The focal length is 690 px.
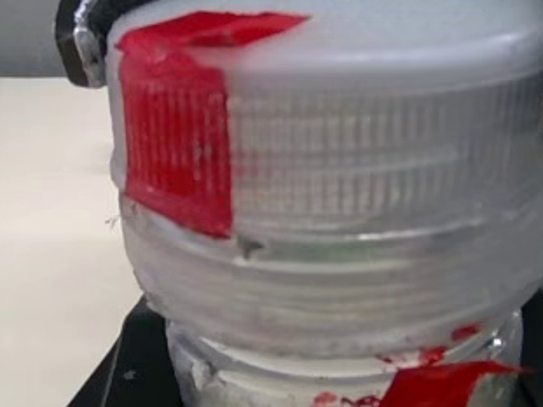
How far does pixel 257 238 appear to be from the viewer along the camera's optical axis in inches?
2.10

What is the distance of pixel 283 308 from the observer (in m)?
0.054

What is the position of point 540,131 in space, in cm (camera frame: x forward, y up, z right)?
(5.9, 0.6, 2.3)

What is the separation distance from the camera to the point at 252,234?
0.053 m

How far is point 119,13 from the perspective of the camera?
0.061 metres

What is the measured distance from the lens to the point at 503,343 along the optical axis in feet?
0.198

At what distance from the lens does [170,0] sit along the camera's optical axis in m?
0.058

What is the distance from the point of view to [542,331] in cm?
6.9

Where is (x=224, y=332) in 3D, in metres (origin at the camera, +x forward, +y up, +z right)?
(0.057, -0.011, -0.004)

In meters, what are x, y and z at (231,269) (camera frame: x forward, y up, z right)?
(0.055, -0.005, -0.003)

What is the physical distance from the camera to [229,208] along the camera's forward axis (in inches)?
2.11

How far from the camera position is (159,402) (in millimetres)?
64
